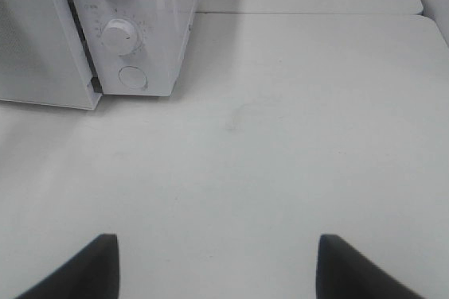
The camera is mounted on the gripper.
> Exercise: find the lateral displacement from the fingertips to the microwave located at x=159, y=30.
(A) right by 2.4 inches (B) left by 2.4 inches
B
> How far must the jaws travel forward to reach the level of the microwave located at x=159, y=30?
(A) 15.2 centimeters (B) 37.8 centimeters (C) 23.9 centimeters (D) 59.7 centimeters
B
